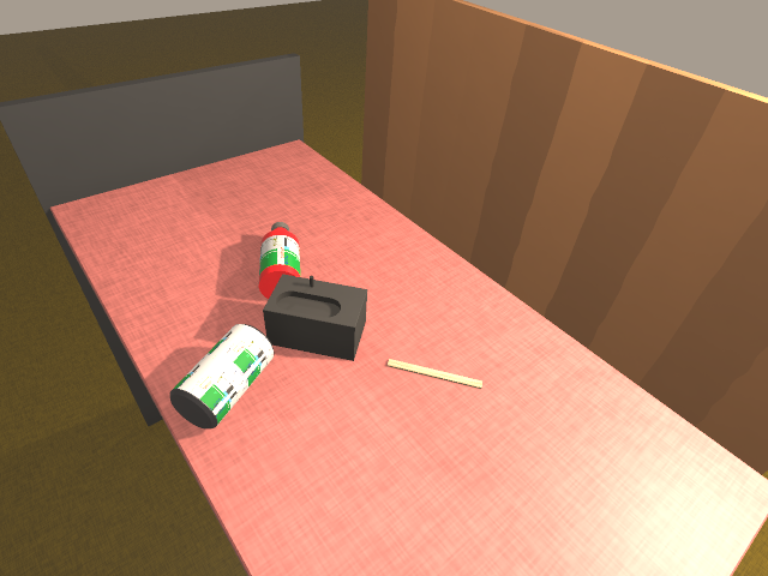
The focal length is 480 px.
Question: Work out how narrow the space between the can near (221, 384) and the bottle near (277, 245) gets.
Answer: 94 mm

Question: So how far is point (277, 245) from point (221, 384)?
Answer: 260 mm

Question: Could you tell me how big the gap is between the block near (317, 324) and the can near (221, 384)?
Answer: 25 mm

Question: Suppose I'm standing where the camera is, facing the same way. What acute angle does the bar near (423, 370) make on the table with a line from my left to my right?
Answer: 14 degrees

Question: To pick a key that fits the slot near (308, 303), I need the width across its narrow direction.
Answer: 37 mm

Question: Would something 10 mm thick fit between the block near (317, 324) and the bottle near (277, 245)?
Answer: yes

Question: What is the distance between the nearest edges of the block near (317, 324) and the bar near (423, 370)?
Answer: 47 mm

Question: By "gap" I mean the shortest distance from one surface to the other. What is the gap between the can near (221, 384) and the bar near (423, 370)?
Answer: 152 mm

